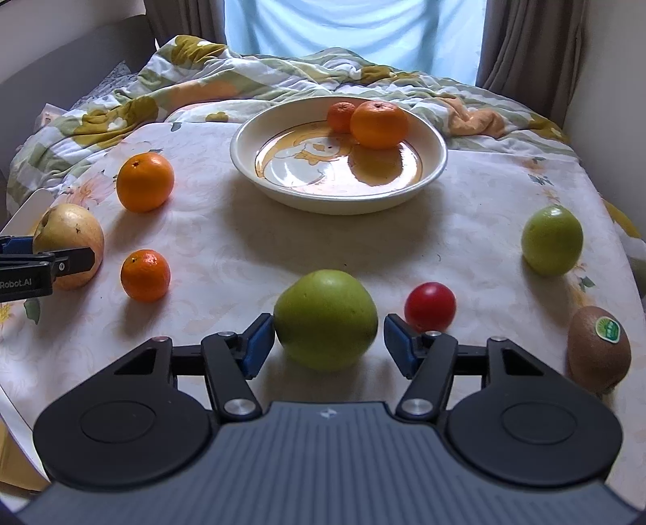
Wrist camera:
Were the small red fruit at pixel (429, 309) exchanged with an item placed at the very middle of the picture, in which direction, left or right, would the small red fruit at pixel (429, 309) be carried?
Left.

If the arm swaps the places of the green fruit at pixel (326, 321) and the small red fruit at pixel (429, 309), which way does the green fruit at pixel (326, 321) travel in the image, left or right?
Right.

